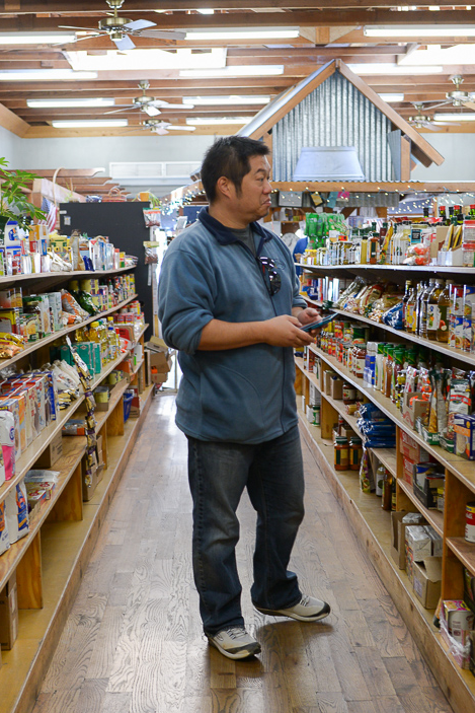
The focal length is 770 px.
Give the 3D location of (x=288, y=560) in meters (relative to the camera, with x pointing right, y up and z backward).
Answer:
(0.23, -0.92, -3.48)

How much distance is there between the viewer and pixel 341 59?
11.1 meters

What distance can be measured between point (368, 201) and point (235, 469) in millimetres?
8414

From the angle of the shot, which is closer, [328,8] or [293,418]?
[293,418]

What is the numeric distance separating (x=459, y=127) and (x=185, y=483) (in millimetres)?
12590

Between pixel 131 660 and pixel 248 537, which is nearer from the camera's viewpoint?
pixel 131 660

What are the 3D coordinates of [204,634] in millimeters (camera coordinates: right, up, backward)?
(-151, -1258, -3489)

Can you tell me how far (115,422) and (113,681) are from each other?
4121 millimetres

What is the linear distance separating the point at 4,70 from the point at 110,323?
4879 millimetres

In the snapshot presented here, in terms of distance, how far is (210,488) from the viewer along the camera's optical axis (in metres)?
3.11

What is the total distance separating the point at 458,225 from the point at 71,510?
2.85 meters

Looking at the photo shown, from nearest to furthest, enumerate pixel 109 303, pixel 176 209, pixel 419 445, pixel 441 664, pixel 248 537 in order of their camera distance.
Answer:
pixel 441 664
pixel 419 445
pixel 248 537
pixel 109 303
pixel 176 209

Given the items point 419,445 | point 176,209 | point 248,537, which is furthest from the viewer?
point 176,209

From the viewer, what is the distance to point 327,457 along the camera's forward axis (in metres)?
6.12

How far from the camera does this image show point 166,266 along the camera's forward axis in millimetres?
3048

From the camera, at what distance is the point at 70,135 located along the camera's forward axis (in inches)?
632

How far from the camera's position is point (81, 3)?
8.09m

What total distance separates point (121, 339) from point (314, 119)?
5459mm

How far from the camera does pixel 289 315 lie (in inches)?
122

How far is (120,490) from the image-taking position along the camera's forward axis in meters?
5.82

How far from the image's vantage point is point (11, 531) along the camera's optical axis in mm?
3144

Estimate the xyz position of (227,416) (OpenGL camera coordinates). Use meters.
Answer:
(-0.04, -0.24, -3.04)
